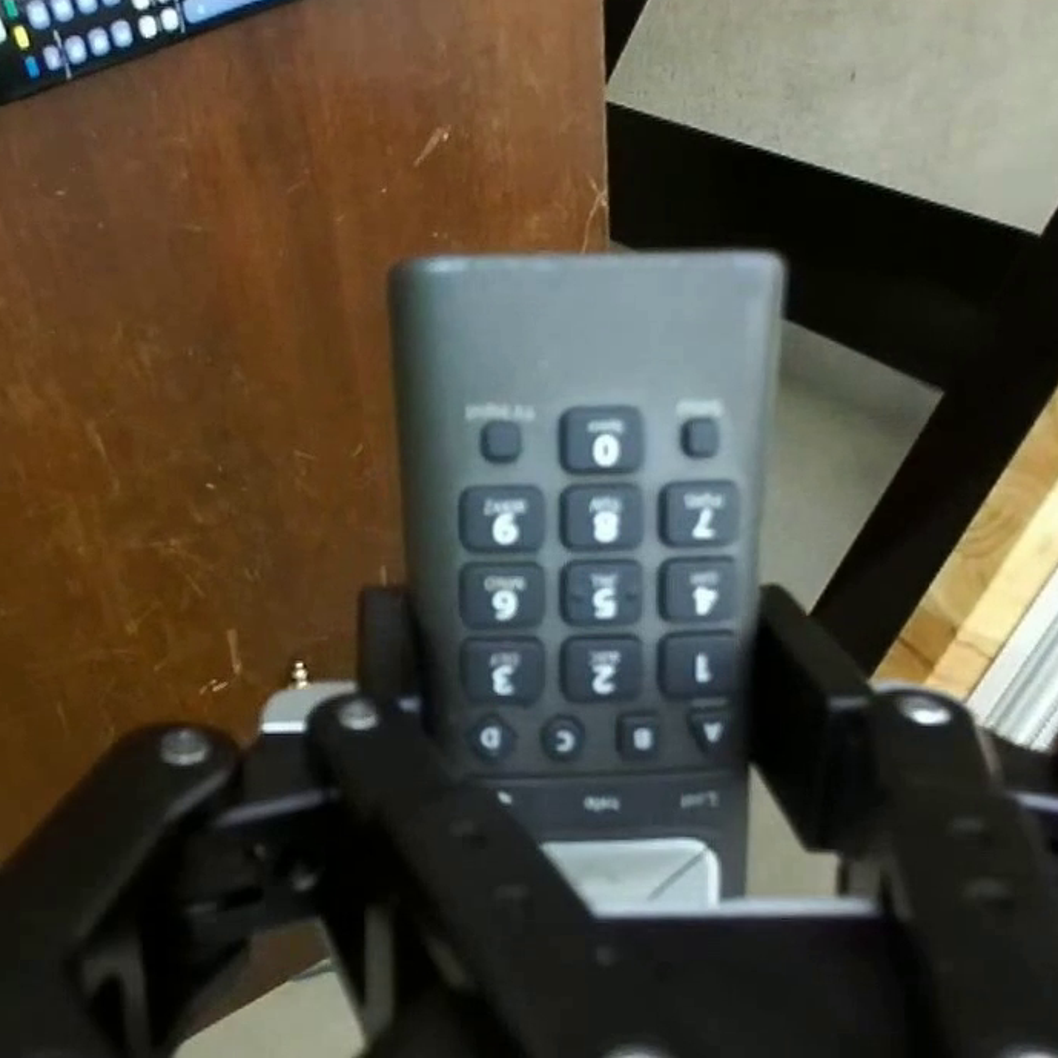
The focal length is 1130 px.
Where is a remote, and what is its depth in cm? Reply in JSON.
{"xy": [593, 536], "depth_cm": 14.4}
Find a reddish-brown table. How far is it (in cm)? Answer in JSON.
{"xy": [74, 384], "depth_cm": 45.8}
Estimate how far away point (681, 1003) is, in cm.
7.5
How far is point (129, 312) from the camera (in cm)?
45.5
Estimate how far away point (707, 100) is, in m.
1.28
